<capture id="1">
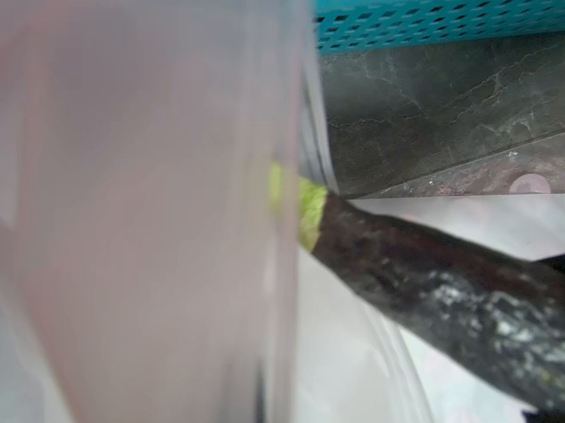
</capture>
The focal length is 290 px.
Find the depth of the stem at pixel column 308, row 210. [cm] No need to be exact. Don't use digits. Nine centimetres
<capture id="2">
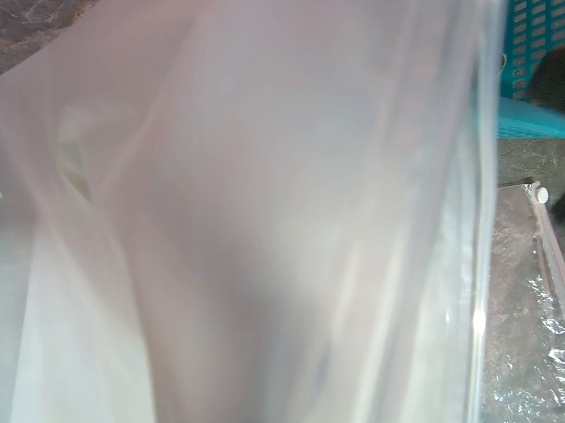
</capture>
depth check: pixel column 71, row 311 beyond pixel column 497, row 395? No
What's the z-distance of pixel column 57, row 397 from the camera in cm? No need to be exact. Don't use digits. Seventeen centimetres
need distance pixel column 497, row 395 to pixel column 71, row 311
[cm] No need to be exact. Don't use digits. Forty centimetres
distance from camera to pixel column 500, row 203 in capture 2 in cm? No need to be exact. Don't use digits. Thirty-three centimetres
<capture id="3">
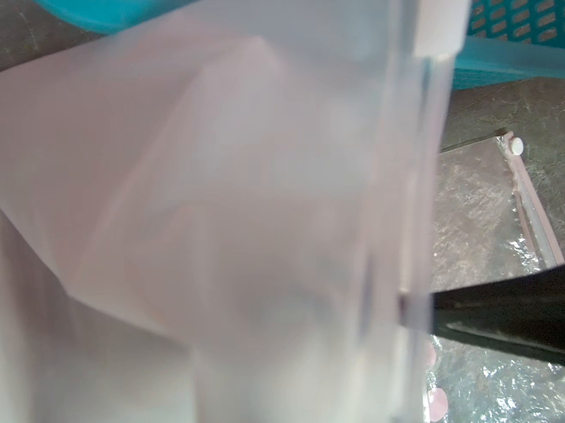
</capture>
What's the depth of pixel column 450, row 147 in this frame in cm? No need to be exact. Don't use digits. Twenty-nine centimetres
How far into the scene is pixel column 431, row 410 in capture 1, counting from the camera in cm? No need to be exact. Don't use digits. Nineteen centimetres
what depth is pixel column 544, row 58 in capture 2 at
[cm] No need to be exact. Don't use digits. Eleven centimetres
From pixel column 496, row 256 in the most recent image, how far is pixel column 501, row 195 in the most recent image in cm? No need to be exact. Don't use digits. Five centimetres
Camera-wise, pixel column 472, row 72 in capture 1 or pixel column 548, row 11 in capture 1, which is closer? Pixel column 548, row 11 in capture 1
